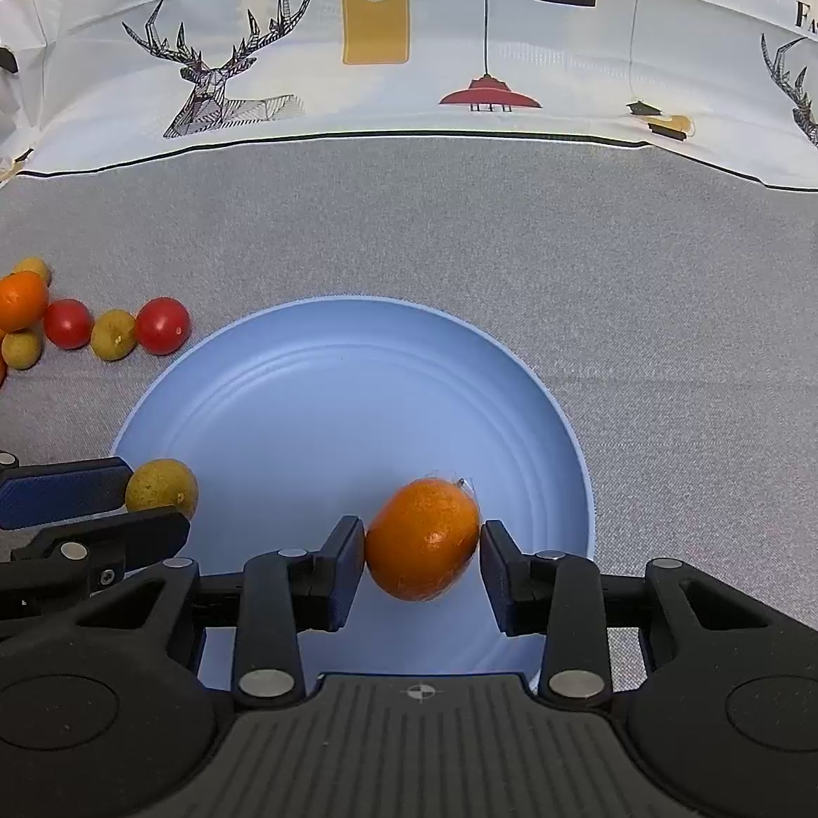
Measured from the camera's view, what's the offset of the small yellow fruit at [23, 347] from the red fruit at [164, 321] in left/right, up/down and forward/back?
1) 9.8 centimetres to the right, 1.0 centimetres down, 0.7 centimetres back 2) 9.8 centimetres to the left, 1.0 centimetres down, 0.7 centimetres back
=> 2
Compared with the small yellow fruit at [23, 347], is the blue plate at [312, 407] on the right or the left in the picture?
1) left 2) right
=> 2
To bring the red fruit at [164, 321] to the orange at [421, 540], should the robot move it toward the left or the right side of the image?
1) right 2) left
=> 1
